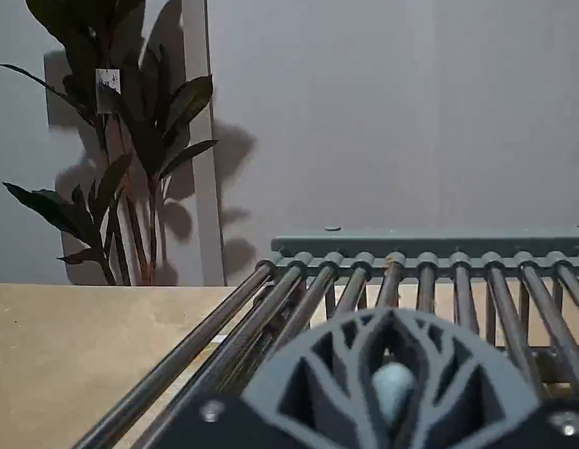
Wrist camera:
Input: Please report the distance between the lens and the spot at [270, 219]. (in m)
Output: 1.83 m
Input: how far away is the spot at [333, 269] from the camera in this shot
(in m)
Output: 0.23 m
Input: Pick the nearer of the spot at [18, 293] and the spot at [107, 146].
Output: the spot at [18, 293]
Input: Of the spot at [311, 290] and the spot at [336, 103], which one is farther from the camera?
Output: the spot at [336, 103]
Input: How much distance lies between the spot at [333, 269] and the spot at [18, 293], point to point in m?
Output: 0.40 m
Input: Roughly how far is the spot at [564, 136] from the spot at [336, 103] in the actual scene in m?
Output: 0.76 m
